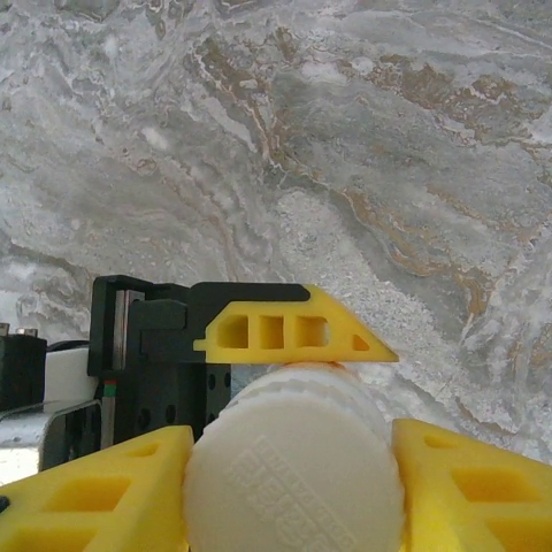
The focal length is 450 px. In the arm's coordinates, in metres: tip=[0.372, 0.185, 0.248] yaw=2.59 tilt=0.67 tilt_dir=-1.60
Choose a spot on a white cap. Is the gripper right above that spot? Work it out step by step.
White cap: at (292, 472)
Where the gripper would land: (290, 446)
Offset right in the picture ≈ 0.007 m
Offset up in the picture ≈ 0.001 m
Picture right, in the arm's axes = (cos(yaw), sin(yaw)) = (cos(2.59), sin(2.59)) = (-0.852, 0.524)
Picture up, in the arm's axes = (-sin(yaw), cos(yaw)) = (-0.524, -0.852)
Move = offset right × picture right + offset up × picture up = 0.007 × (-0.852, 0.524) + 0.001 × (-0.524, -0.852) = (-0.006, 0.003) m
New position = tip + move = (0.372, 0.185) + (-0.006, 0.003) = (0.366, 0.188) m
Length of the move = √((-0.006)² + 0.003²) = 0.007 m
Lined up (within 0.02 m)? 0.007 < 0.02, so yes
